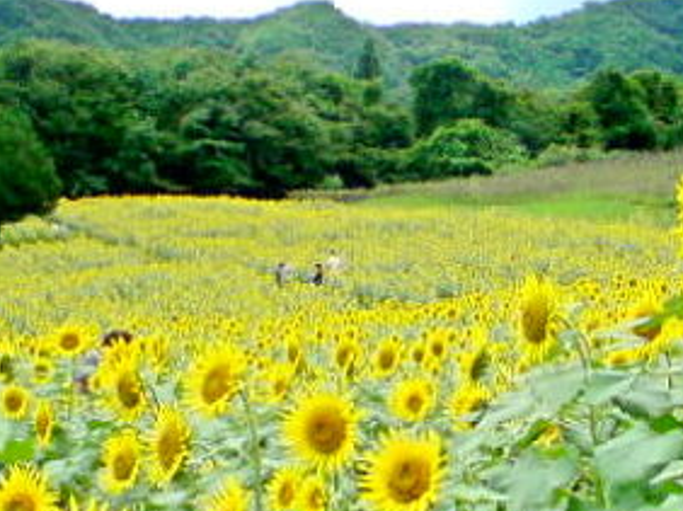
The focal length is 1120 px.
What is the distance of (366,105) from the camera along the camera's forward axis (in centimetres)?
7587

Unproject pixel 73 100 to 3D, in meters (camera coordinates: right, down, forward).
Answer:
(-13.56, -7.86, 60.95)

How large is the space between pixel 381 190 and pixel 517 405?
50423 mm

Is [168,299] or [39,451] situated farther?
[168,299]

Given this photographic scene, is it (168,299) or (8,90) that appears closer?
(168,299)

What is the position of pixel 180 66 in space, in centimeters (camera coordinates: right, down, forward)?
(-962, -1142, 7158)

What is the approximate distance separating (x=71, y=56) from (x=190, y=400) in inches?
2506

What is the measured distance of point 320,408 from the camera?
2.68m

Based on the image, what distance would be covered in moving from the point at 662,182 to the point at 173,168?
29409mm

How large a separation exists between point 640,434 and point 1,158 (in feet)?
126

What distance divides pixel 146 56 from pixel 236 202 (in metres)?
38.7

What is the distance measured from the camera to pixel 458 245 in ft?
84.1

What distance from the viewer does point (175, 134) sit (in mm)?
59957

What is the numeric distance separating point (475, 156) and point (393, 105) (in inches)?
589

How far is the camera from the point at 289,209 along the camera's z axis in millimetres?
39860

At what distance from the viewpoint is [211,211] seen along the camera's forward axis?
1517 inches

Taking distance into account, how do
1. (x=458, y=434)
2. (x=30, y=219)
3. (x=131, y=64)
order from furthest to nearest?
(x=131, y=64)
(x=30, y=219)
(x=458, y=434)

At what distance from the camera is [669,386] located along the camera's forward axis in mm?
2745

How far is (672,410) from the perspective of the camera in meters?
2.41

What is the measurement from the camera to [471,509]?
9.45ft

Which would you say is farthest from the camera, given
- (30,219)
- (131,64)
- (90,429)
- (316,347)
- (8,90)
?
(131,64)

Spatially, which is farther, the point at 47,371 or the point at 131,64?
the point at 131,64

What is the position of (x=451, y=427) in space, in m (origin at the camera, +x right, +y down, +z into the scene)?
(0.36, 0.56, 3.60)
